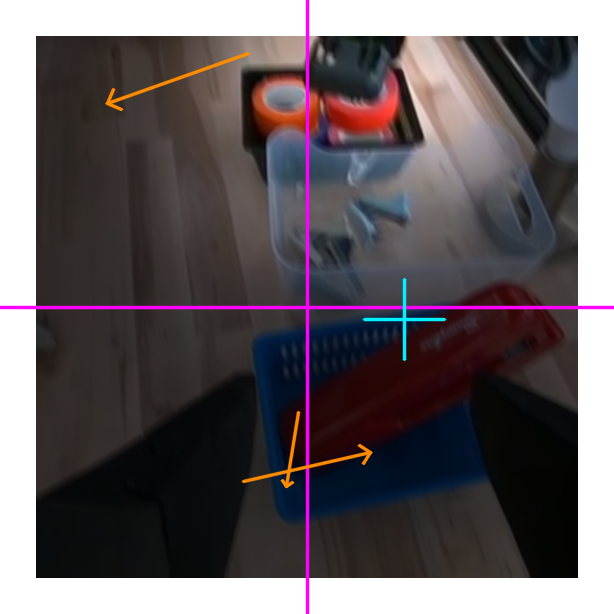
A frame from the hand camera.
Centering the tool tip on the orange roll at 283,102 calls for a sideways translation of 5 centimetres to the left.
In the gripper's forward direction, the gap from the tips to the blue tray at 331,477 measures 16 centimetres.
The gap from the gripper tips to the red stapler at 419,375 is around 16 centimetres.
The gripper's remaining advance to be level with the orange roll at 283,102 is 41 centimetres.
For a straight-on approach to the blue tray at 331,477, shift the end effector 1 centimetre to the left and 16 centimetres down.
